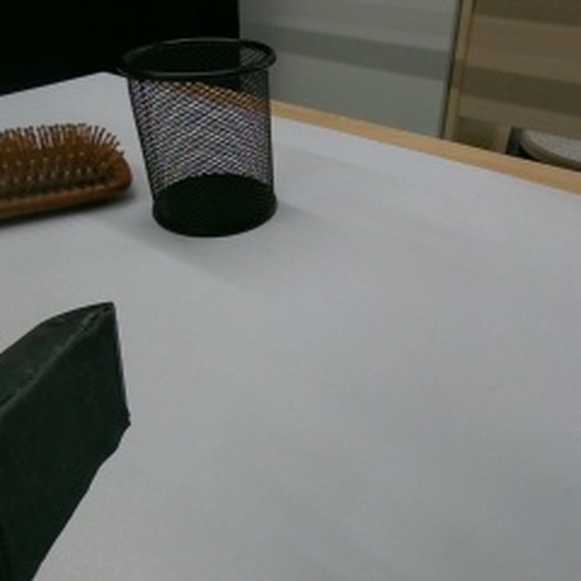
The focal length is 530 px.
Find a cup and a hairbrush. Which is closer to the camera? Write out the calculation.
Cup: at (202, 134), depth: about 29.2 cm
Hairbrush: at (20, 165), depth: about 34.2 cm
Comparison: 29.2 < 34.2
Answer: cup
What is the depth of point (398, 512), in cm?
17.6
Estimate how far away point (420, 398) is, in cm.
21.8
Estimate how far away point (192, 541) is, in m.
0.167
